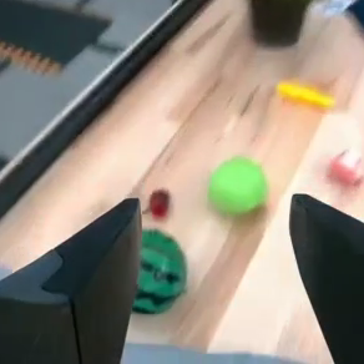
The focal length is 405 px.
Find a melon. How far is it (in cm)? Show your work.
Pixel: (157, 268)
Edges: (157, 312), (167, 234)
Size in the image = sqrt((167 - 157)^2 + (312 - 234)^2) = 79 px
Physical size ≈ 5.5 cm
Depth = focal length * physical size / size in the image = 405 * 5.5 / 79 = 28.2 cm
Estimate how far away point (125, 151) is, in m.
0.431
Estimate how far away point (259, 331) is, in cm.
30.1
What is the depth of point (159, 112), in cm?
46.7
